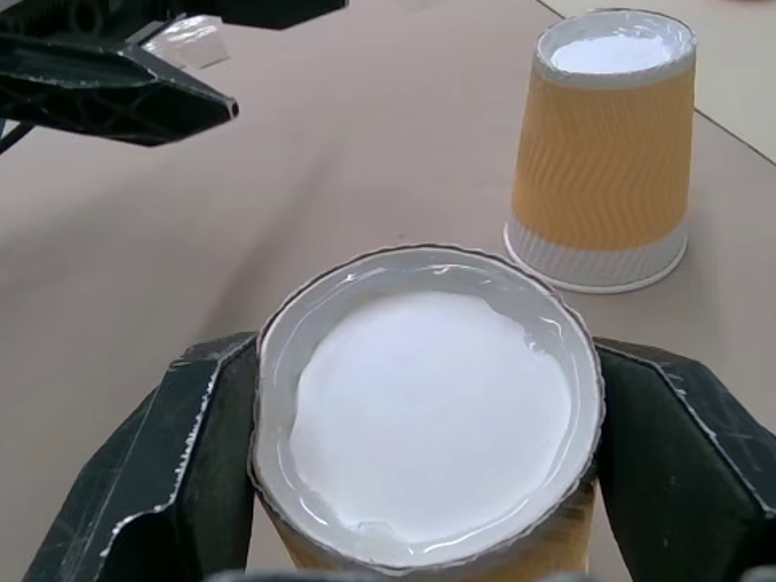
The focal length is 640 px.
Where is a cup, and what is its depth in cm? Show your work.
Pixel: (430, 387)
Edge pixels: (256, 424), (593, 447)
Size in pixels = √((593 - 256)² + (447 - 424)²) = 338 px
Real size ≈ 5.0 cm
Depth = focal length × real size / size in pixels = 640 × 5.0 / 338 = 9.5 cm
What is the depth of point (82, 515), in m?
0.061
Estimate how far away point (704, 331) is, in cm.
23.4
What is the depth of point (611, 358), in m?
0.093
